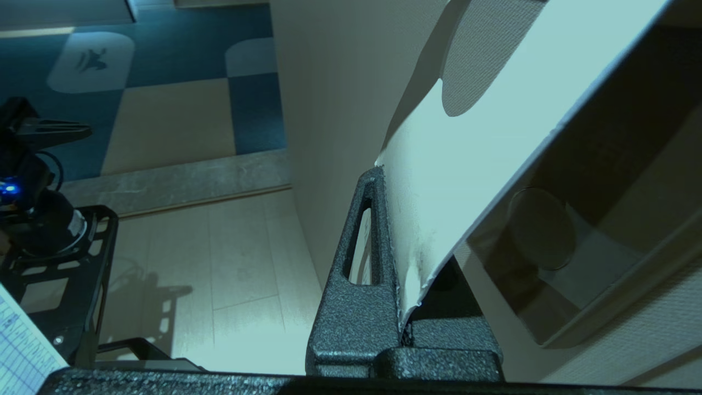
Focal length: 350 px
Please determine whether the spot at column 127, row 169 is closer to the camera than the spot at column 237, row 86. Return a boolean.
True
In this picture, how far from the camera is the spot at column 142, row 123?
Close to 1.75 m.
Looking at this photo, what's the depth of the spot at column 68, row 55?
The camera is 2.29 m from the spot at column 68, row 55.
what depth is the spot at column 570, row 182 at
0.13 m or so.
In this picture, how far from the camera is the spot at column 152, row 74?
Its depth is about 2.11 m.
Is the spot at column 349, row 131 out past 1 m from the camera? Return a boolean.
False
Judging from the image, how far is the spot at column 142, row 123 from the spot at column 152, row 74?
Straight line: 0.54 m.
